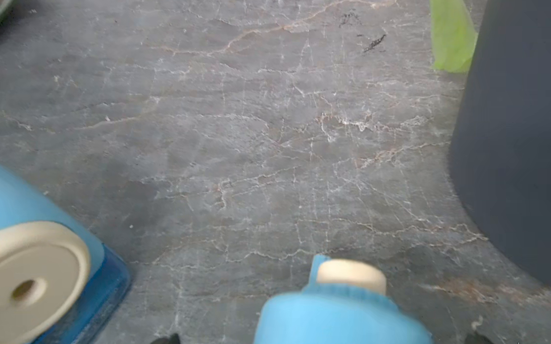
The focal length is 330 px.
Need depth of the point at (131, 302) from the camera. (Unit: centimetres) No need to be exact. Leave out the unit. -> 20
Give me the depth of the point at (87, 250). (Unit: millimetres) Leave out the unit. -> 159
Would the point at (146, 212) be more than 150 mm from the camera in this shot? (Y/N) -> Y
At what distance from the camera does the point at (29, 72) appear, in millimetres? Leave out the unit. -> 349
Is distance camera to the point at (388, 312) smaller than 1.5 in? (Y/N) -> N
